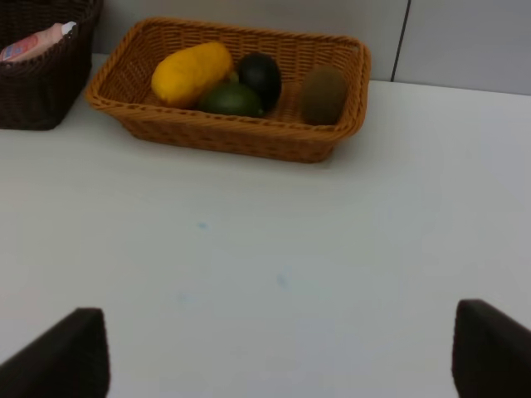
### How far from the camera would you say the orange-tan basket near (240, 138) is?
approx. 52.9 cm

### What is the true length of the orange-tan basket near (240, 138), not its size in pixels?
approx. 29.9 cm

